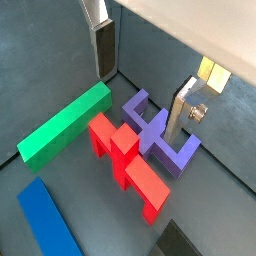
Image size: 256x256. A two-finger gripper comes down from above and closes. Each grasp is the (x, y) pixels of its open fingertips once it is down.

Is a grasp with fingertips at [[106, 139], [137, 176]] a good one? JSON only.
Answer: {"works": true}

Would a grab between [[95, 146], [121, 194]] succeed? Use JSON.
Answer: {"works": false, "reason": "slips"}

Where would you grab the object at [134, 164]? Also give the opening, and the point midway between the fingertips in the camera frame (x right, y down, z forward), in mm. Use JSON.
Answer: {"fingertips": [[105, 171], [149, 145]], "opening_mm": 75, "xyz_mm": [5, 33, 238]}

